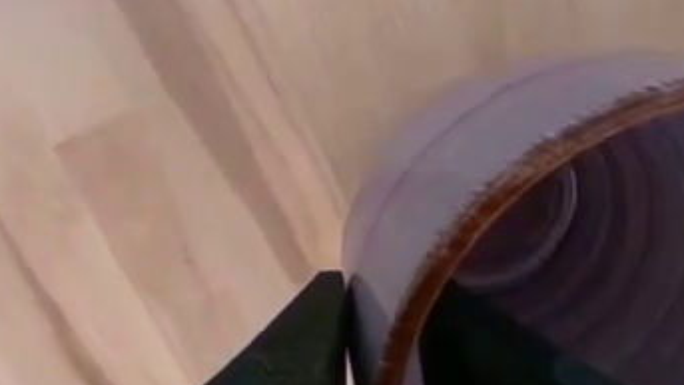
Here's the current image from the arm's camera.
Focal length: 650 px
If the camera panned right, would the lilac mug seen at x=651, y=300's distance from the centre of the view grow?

no

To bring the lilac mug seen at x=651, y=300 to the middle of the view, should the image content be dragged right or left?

left

